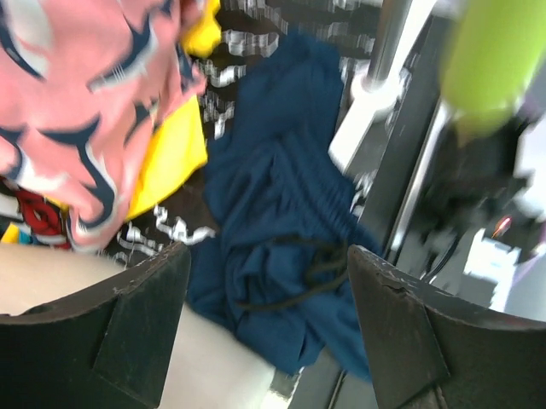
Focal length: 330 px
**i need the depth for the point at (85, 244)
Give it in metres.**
Depth: 0.369 m.

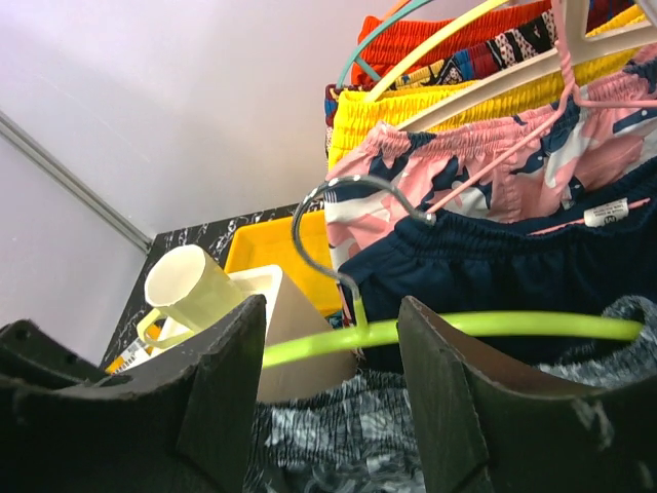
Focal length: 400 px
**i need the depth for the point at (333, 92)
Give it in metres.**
Depth: 0.404 m.

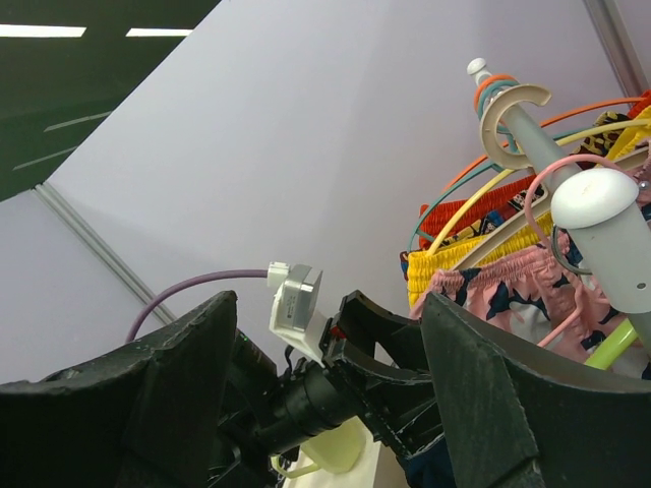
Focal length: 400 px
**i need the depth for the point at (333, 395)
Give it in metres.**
Depth: 0.309 m.

